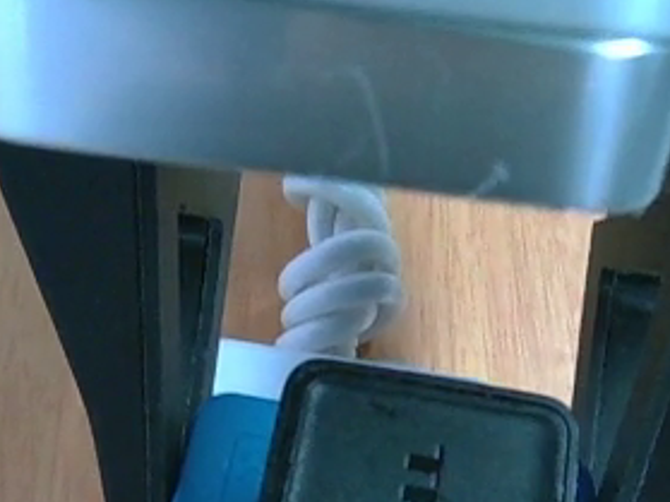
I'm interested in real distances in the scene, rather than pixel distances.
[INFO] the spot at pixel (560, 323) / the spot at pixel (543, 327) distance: 0.005 meters
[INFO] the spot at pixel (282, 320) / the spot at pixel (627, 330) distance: 0.094 meters
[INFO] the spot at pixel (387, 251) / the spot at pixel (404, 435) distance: 0.146 meters
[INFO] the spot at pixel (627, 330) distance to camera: 0.147 meters
